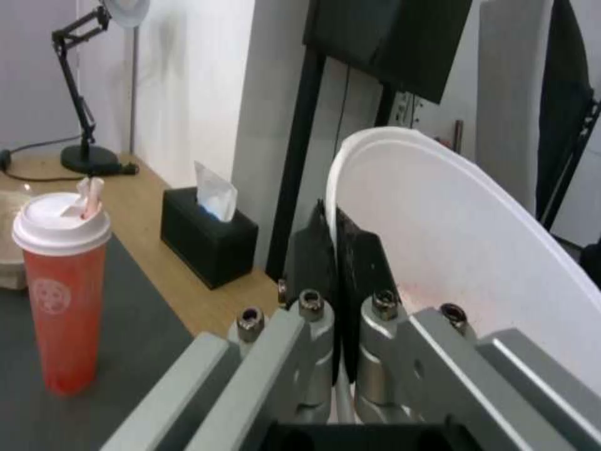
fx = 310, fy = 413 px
Is the spot at pixel (88, 306) nearer to the point the photo was taken from than the spot at pixel (4, 274)? Write 1 for yes and 0 for no. Answer: 1
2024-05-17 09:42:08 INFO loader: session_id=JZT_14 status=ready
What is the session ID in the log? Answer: The session ID is JZT_14.
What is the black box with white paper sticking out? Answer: A tissue box.
Give me the depth of the large white bowl at (476, 245). Answer: 21.2 cm
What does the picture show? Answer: A gripper holds the rim of a white container beside a table with a drink cup, a tissue box and a desk lamp.
Which is further off, the spot at pixel (190, 230) or the spot at pixel (381, 39)? Answer: the spot at pixel (381, 39)
As seen in the photo, which lies farther from the camera: the spot at pixel (404, 400) or the spot at pixel (136, 339)? Answer: the spot at pixel (136, 339)
